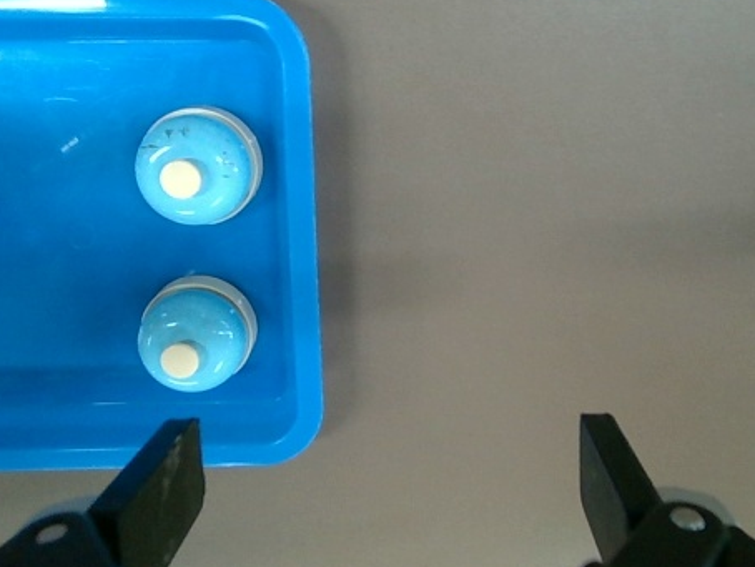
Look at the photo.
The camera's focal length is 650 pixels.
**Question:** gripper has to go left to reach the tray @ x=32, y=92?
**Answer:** Yep

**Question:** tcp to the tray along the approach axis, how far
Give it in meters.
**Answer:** That'd be 0.195 m.

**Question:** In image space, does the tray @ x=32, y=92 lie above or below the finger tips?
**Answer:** The tray @ x=32, y=92 appears above the finger tips in the photo.

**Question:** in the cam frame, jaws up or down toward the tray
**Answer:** Shift up.

